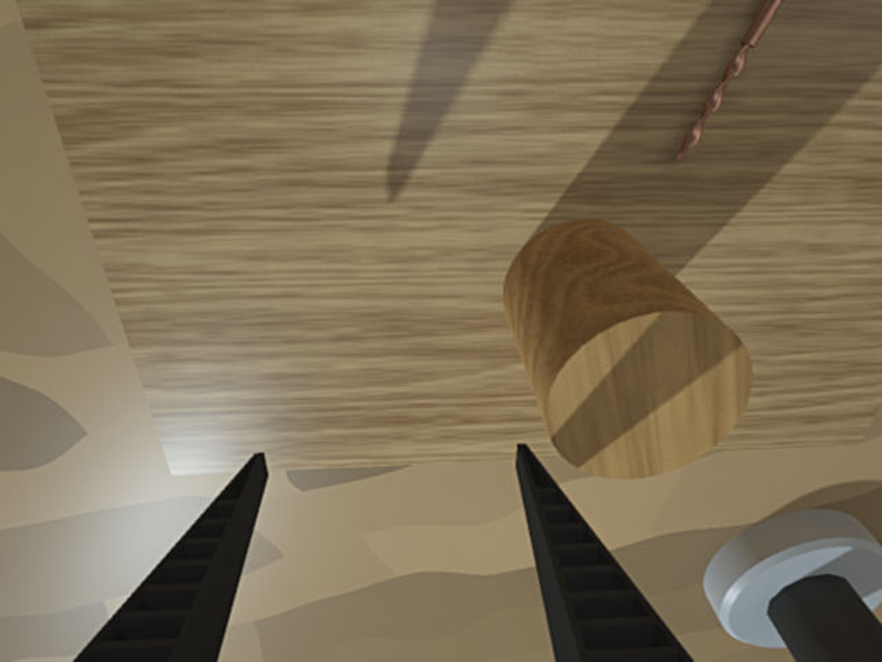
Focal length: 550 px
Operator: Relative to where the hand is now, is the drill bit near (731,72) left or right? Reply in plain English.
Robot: The answer is right.
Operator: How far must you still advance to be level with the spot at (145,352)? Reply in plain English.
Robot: That'd be 2.2 inches.
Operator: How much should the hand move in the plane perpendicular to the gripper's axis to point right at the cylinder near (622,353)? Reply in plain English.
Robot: Move the gripper 2.4 inches to the right and 1.7 inches up.
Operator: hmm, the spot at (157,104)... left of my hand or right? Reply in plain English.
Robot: The spot at (157,104)? left.
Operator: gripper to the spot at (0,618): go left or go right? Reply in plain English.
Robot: The answer is left.
